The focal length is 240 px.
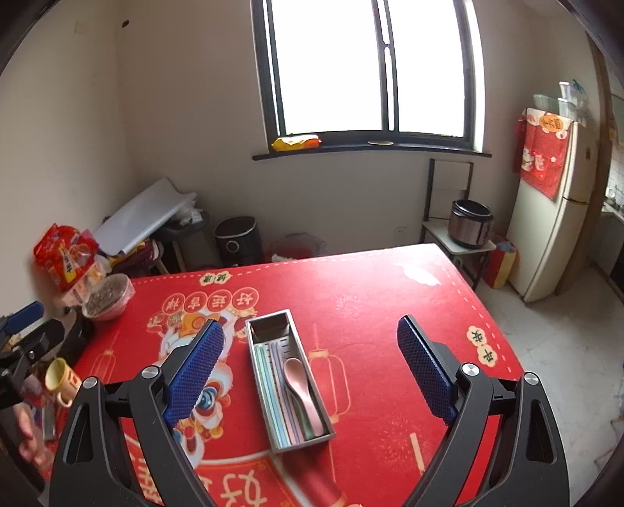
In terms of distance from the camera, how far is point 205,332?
99 millimetres

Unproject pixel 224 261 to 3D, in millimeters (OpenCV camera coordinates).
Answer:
(-449, 10, 1259)

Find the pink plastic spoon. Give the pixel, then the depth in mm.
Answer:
[298, 382], 371 mm

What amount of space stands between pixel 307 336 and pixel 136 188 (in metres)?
1.36

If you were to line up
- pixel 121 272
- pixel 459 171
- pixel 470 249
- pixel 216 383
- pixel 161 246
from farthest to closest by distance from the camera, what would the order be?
1. pixel 459 171
2. pixel 470 249
3. pixel 161 246
4. pixel 121 272
5. pixel 216 383

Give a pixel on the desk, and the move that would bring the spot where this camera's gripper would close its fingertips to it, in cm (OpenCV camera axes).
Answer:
(390, 312), offset (18.6, 8.3, 38.5)

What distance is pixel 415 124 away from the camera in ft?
4.09

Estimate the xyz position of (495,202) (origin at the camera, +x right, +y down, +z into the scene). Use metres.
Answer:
(1.443, -0.436, 1.402)

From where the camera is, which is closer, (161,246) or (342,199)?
(161,246)

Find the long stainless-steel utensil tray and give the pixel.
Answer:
(270,327)

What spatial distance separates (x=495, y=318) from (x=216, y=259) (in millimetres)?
1876

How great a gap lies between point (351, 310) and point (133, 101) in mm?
1533

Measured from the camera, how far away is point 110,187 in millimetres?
908

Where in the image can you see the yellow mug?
(58, 376)

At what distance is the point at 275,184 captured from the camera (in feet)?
4.17

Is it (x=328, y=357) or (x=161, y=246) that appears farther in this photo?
(x=161, y=246)

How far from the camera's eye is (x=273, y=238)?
144.7 centimetres

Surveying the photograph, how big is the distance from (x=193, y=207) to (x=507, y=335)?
2038 millimetres

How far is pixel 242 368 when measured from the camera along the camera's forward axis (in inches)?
16.94

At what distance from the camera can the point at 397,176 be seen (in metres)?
1.29

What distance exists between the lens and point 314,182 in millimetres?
1279
